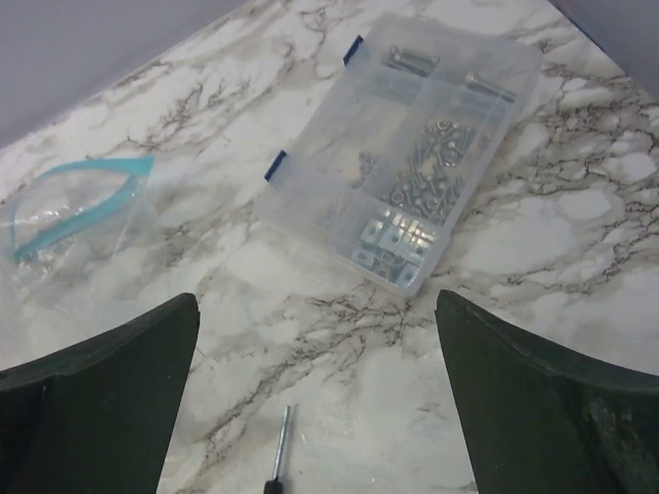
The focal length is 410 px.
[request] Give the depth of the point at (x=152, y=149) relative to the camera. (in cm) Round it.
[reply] 41 centimeters
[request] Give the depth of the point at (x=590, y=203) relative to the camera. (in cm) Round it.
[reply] 28 centimeters
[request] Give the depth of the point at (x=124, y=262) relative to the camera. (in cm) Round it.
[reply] 37 centimeters
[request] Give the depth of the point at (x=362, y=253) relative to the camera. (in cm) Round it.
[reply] 31 centimeters
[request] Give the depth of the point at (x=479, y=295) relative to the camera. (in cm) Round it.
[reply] 28 centimeters
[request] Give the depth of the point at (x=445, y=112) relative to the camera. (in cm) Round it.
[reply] 33 centimeters
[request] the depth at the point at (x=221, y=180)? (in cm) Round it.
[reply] 37 centimeters
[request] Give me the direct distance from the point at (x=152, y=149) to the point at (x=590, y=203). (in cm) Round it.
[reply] 39 centimeters
